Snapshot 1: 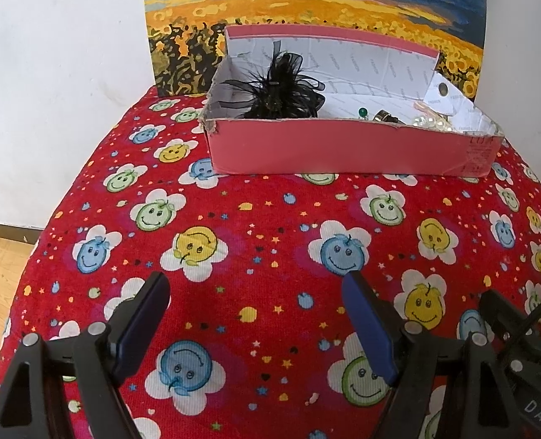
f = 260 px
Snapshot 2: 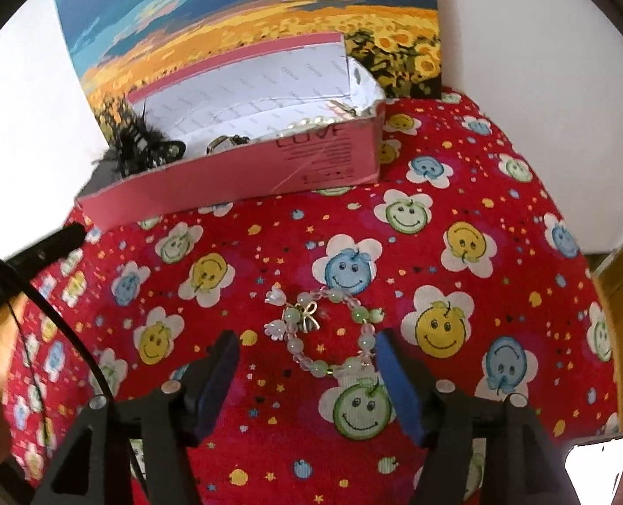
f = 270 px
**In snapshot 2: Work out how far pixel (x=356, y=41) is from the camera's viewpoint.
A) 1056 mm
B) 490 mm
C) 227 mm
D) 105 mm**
C) 227 mm

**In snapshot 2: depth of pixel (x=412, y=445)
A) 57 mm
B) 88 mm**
B) 88 mm

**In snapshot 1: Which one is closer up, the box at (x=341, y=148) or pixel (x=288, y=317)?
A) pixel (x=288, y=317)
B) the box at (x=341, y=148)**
A) pixel (x=288, y=317)

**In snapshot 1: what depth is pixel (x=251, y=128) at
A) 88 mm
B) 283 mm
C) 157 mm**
C) 157 mm

